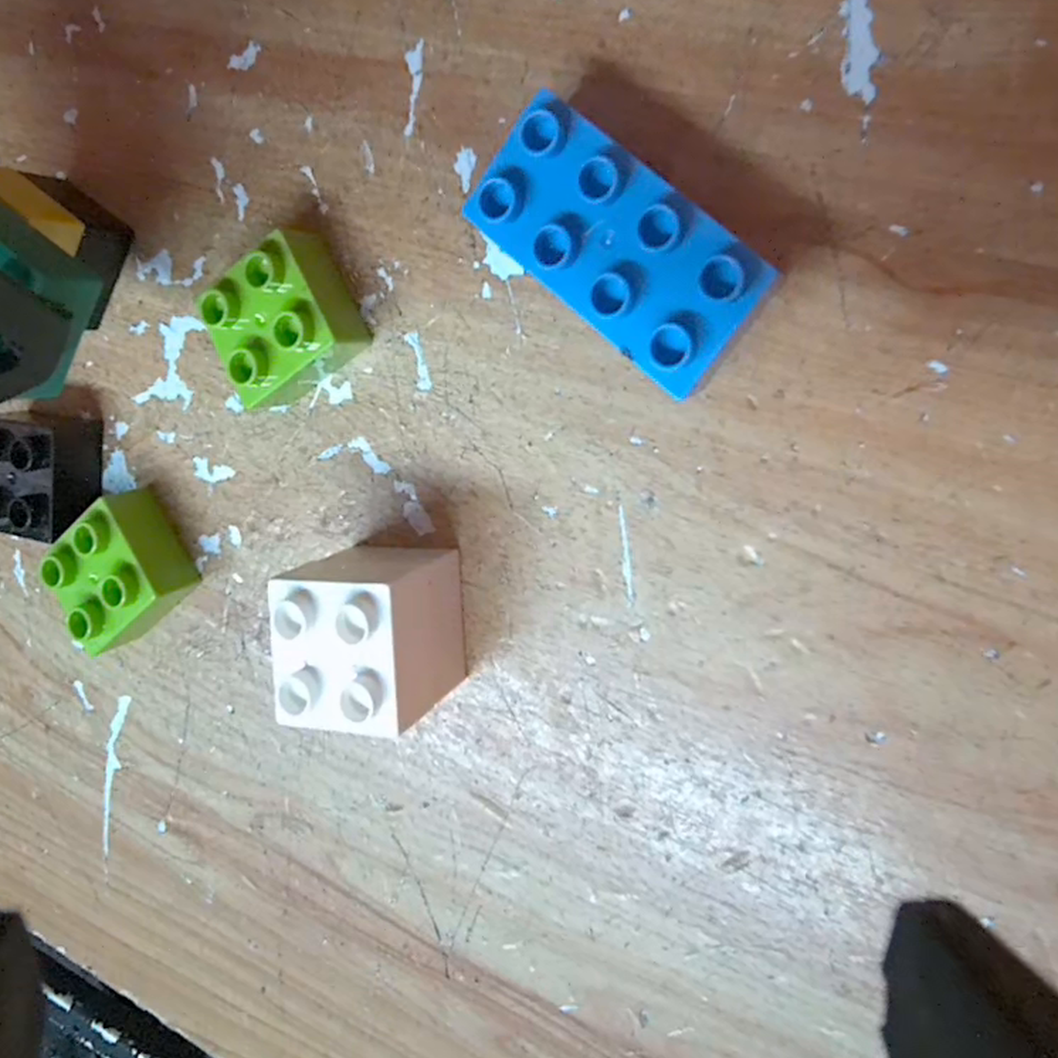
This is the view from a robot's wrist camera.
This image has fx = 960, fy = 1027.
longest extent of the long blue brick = 6.3 cm
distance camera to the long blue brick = 20.0 cm
